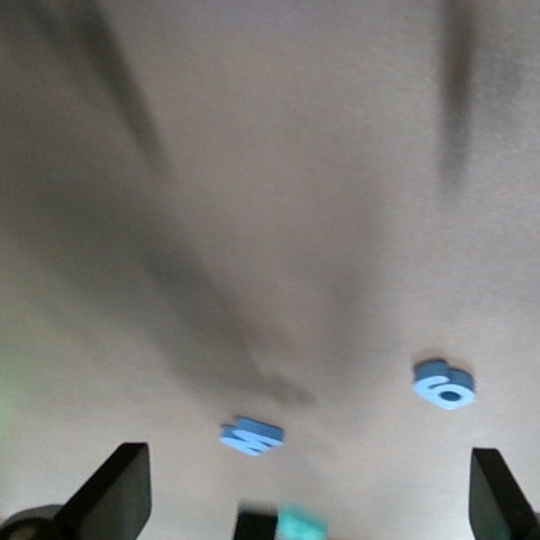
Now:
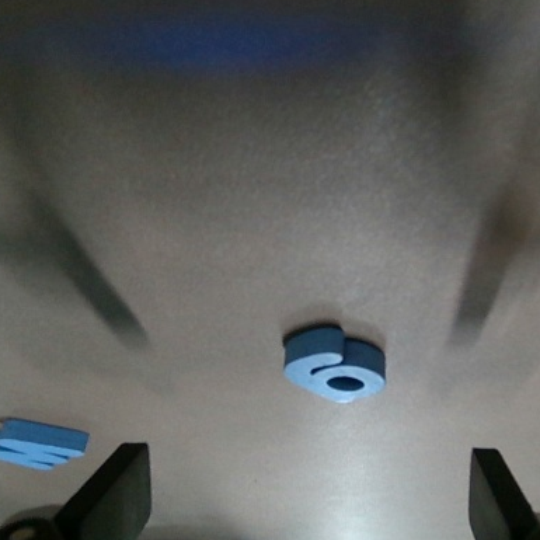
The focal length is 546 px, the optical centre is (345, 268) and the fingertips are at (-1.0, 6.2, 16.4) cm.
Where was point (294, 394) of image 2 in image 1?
[418, 404]
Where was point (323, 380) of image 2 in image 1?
[436, 393]
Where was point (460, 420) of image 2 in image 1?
[529, 426]
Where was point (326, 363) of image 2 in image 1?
[438, 382]
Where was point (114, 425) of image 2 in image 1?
[301, 425]
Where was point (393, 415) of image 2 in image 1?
[483, 422]
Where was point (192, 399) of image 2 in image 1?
[353, 407]
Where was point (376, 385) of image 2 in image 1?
[470, 397]
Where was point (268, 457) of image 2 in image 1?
[400, 456]
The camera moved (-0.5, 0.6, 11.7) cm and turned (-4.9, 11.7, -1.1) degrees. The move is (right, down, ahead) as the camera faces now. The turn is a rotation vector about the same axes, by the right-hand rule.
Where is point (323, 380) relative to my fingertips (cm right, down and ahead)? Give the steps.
Same point in image 1: (436, 393)
Lens distortion: small
Without the rotation = (436, 393) rotated by (4.9, -11.7, 1.1) degrees = (321, 344)
Shift in y = 344 - 380 = -36 px
Pixels from centre = 344 - 268 = 76 px
Depth = (focal length * move down - pixels from centre * move ahead) / shift = (546 * 0.6 - 76 * 11.7) / (-36) = (327.6 - 889.2) / (-36) = -561.6 / (-36) = 15.6 cm
Right of the camera = (x - centre x) * depth / focal length = (323 - 345) * 15.6 / 546 = -0.6 cm
Down from the camera = (y - centre y) * depth / focal length = (380 - 268) * 15.6 / 546 = 3.2 cm
From the fingertips = (right, down, depth) - fingertips = (-0.6, 3.2, 15.6) - (-1.0, 6.2, 16.4) = (0.4, -3.0, -0.8) cm
Is that point where the fingertips would close? no
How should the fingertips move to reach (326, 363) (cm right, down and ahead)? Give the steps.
Same point in image 1: (438, 382)
Lens distortion: small, but the point shifts too little to triangulate reliably
Depth by eye: about 15.0 cm
Right of the camera = (x - centre x) * depth / focal length = (326 - 345) * 15.0 / 546 = -0.5 cm
Down from the camera = (y - centre y) * depth / focal length = (363 - 268) * 15.0 / 546 = 2.6 cm
From the fingertips = (right, down, depth) - fingertips = (-0.5, 2.6, 15.0) - (-1.0, 6.2, 16.4) = (0.5, -3.6, -1.4) cm
Is that point where the fingertips would close? no
